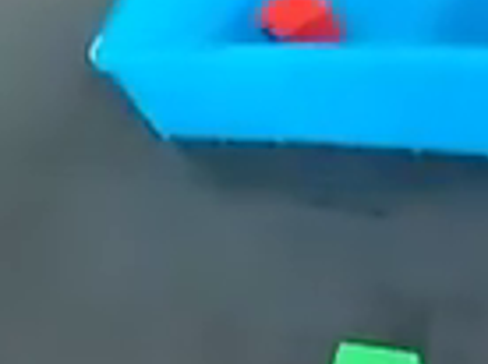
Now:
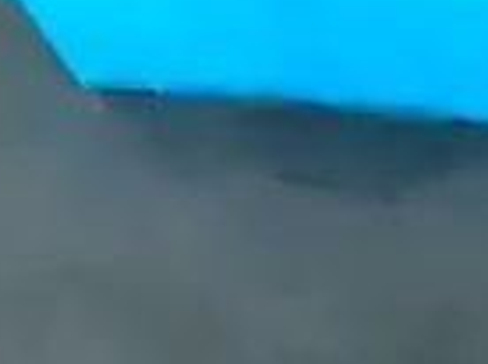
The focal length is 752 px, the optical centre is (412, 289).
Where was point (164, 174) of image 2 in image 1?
[226, 206]
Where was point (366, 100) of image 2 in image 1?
[374, 145]
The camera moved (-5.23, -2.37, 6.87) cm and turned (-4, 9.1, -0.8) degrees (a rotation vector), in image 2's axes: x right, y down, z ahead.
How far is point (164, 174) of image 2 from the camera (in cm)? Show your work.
Same point in image 1: (226, 206)
Lens distortion: too large to triangulate
Estimated depth: about 25.5 cm
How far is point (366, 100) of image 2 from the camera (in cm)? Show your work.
Same point in image 1: (374, 145)
Lens distortion: too large to triangulate
Estimated depth: about 25.1 cm
